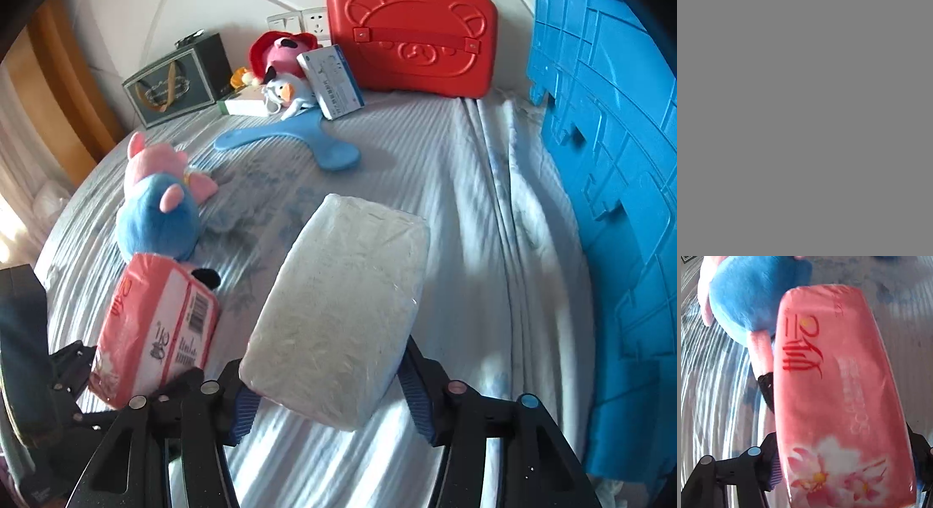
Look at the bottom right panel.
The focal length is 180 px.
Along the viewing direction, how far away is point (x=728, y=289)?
Approx. 10.4 cm.
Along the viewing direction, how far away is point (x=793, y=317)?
Approx. 7.0 cm.
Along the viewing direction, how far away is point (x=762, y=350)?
Approx. 11.6 cm.
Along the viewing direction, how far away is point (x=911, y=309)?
Approx. 15.7 cm.
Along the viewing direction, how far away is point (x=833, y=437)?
Approx. 5.8 cm.
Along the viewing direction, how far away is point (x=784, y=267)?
Approx. 9.5 cm.
